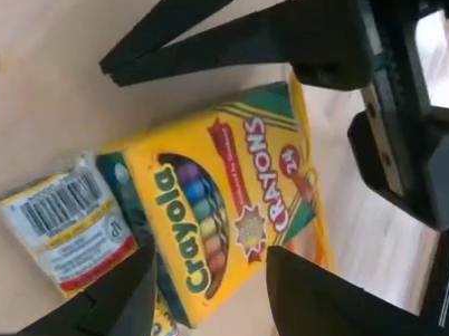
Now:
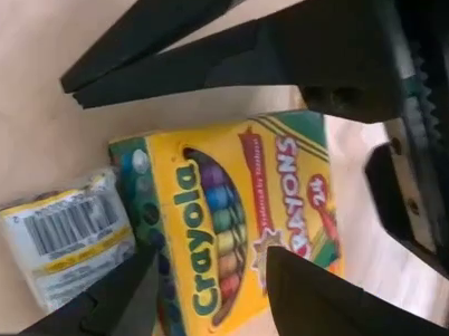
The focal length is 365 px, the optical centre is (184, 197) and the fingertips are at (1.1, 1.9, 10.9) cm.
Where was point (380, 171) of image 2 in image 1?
[361, 133]
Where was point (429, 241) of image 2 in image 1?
[398, 186]
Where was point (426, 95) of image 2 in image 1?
[392, 68]
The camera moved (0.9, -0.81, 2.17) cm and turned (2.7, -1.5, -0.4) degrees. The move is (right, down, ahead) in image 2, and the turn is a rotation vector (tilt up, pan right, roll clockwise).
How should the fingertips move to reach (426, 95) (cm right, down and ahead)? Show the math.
Match in image 1: (392, 68)
Lens distortion: too large to triangulate
Depth by eye ≈ 9.0 cm
Right of the camera ≈ 6.1 cm
Down from the camera ≈ -2.6 cm
Offset = (right, down, depth) − fingertips = (6.1, -2.6, 9.0) − (1.1, 1.9, 10.9) = (5.0, -4.5, -1.9) cm
Between the fingers? no
